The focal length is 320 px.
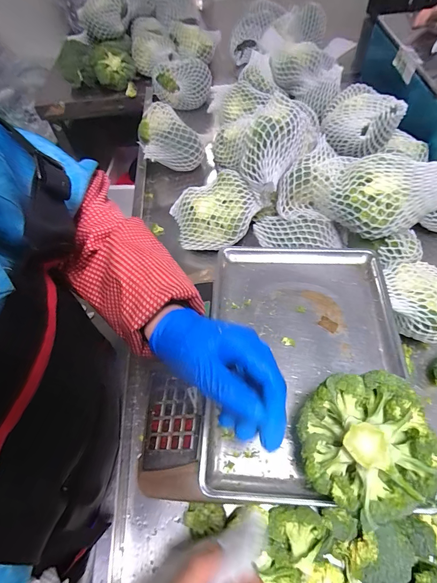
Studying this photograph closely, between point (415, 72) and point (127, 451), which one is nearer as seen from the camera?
point (127, 451)

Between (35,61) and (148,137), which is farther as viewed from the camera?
(35,61)

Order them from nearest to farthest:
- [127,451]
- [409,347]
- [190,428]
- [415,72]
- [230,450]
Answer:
[230,450] → [190,428] → [127,451] → [409,347] → [415,72]

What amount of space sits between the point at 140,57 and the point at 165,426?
3.582 ft

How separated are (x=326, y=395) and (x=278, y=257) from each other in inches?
9.47

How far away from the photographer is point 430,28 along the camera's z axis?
0.751m

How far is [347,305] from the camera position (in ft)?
1.513

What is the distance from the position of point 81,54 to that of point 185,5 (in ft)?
1.184

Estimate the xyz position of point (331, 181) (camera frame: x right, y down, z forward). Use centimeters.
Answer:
(18.6, -18.1, 53.1)

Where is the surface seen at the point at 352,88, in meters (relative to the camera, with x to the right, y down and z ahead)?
(0.308, -0.467, 0.742)

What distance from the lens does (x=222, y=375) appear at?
9.35 inches

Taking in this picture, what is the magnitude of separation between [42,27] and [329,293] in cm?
159.0

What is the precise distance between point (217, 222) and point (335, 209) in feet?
0.685

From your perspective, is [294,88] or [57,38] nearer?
[294,88]

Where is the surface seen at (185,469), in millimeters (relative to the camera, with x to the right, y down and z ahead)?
(-40, 215, 390)

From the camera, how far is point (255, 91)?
81.8 centimetres

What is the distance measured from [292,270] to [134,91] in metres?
0.858

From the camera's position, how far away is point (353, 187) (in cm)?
50.3

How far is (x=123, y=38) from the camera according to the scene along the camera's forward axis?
1.018m

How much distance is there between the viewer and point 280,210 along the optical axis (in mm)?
573

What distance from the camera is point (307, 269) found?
0.496 metres

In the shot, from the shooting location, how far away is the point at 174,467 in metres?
0.398

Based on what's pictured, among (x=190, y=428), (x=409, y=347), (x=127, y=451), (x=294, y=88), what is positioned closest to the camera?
(x=190, y=428)
